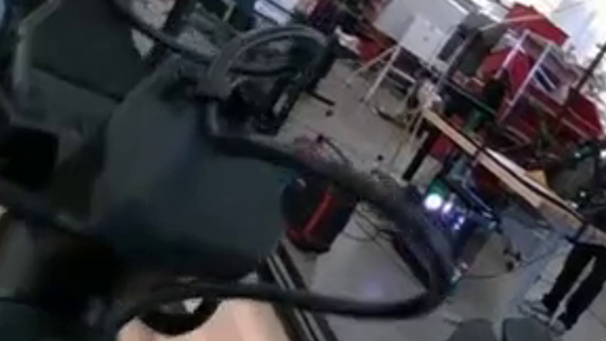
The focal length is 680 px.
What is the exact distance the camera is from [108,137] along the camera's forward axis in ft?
0.675

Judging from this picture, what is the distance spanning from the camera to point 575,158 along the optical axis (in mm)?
3374

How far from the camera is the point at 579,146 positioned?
3.418 m

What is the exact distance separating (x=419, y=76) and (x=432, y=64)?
10.5cm

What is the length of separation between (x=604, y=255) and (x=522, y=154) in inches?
27.34

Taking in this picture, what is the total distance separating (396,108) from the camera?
410.0 cm

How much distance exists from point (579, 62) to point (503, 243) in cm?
134.5

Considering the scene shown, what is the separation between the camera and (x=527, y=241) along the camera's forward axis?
342.9 cm

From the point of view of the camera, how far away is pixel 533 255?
342.6 centimetres

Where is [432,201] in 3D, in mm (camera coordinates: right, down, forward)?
(685, 161, 3553)

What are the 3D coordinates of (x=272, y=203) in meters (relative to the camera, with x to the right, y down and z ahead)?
(-0.009, 0.011, 0.220)

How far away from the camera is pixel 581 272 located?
3.328 m

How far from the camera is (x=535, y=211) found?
3.387 metres

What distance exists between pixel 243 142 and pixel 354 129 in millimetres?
3890

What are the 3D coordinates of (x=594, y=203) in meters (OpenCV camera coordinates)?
(1.437, 0.154, 3.203)

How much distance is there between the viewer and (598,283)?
10.852 feet
